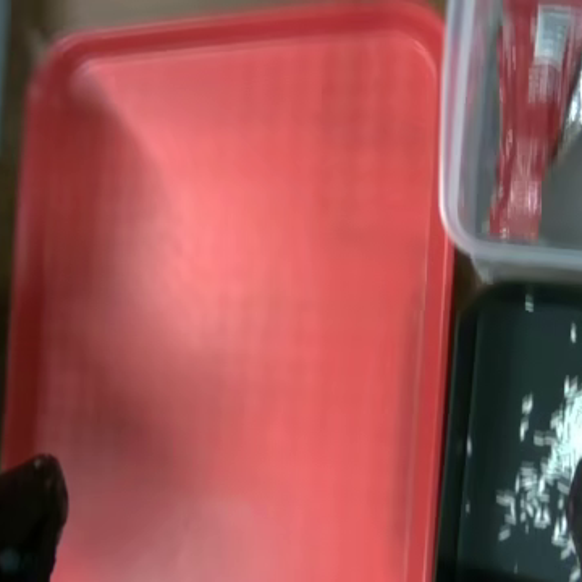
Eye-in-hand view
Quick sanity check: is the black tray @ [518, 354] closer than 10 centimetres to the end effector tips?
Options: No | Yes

No

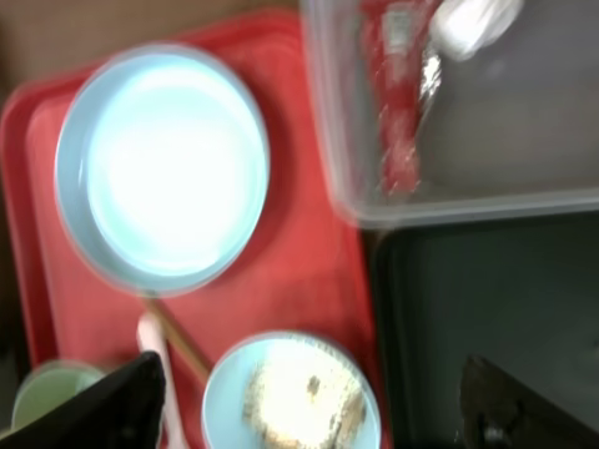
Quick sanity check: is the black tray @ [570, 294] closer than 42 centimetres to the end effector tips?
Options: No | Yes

Yes

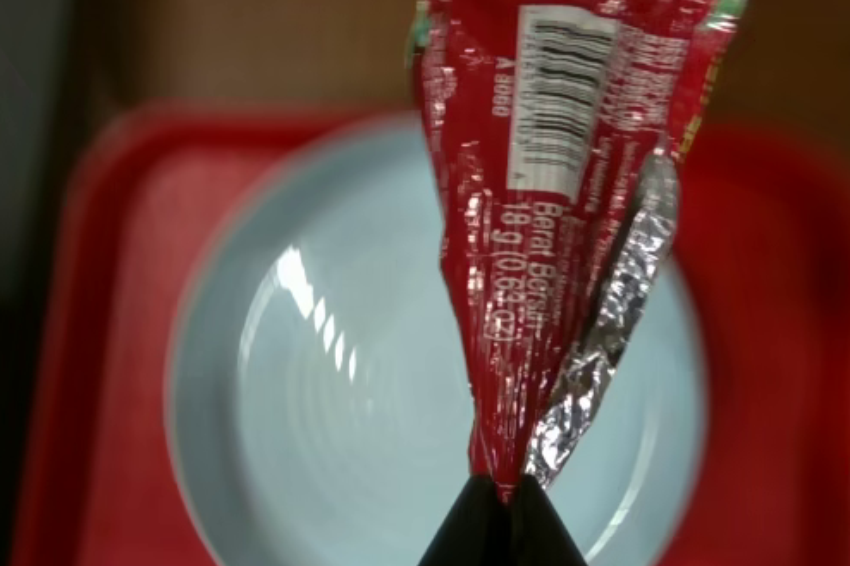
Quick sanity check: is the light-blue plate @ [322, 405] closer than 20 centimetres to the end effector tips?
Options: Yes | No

Yes

